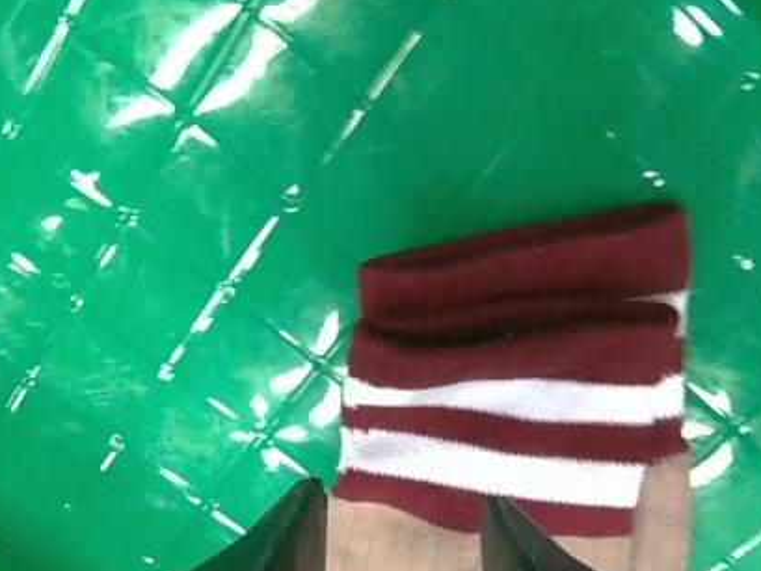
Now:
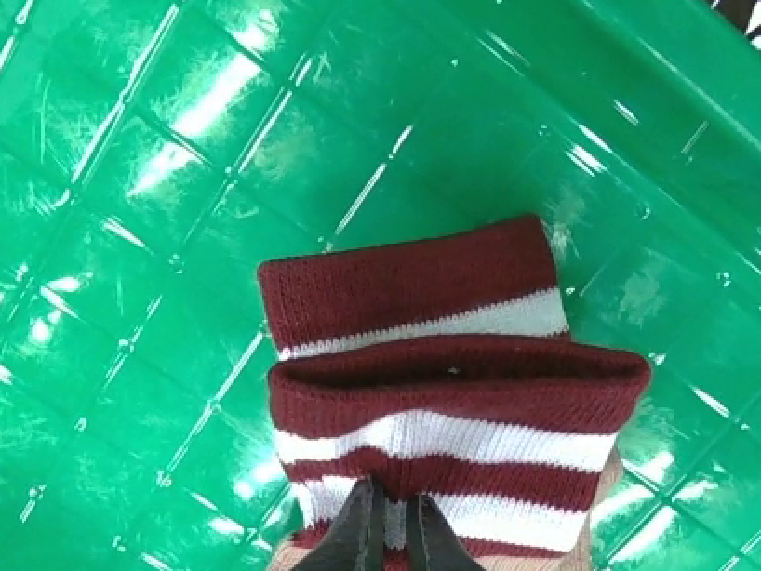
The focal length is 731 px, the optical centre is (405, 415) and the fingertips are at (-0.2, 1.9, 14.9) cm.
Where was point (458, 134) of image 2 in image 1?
[639, 67]
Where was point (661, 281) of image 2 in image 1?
out of view
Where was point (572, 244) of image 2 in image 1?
[751, 205]
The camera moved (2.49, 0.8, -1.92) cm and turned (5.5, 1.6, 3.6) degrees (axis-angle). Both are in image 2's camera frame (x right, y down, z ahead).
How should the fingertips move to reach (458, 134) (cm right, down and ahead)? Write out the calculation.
Same point in image 1: (639, 67)
Lens distortion: small
With the camera's turn undone = (639, 67) rotated by (-5.5, -1.6, -3.6) degrees = (589, 139)
Disparity in x = 589 − 458 = 131 px
Pixels from centre = 589 − 405 = 184 px
Depth = (focal length × move right − pixels from centre × move ahead) ÷ disparity = (731 × 2.49 − 184 × (-1.92)) ÷ 131 = (1820.19 − (-353.28)) ÷ 131 = 2173.47 ÷ 131 = 16.6 cm
Right of the camera = (x − centre x) × depth ÷ focal length = (458 − 405) × 16.6 ÷ 731 = 1.2 cm
Down from the camera = (y − centre y) × depth ÷ focal length = (134 − 415) × 16.6 ÷ 731 = -6.4 cm
From the fingertips = (right, down, depth) − fingertips = (1.2, -6.4, 16.6) − (-0.2, 1.9, 14.9) = (1.4, -8.3, 1.7) cm
Between the fingers? no
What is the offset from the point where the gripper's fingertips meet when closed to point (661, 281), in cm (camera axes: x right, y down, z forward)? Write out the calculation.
Same point in image 1: out of view, so can't triangulate
Depth by eye ≈ 17.5 cm
Right of the camera = (x − centre x) × depth ÷ focal length = (661 − 405) × 17.5 ÷ 731 = 6.1 cm
Down from the camera = (y − centre y) × depth ÷ focal length = (281 − 415) × 17.5 ÷ 731 = -3.2 cm
From the fingertips = (right, down, depth) − fingertips = (6.1, -3.2, 17.5) − (-0.2, 1.9, 14.9) = (6.3, -5.1, 2.6) cm
Between the fingers? no
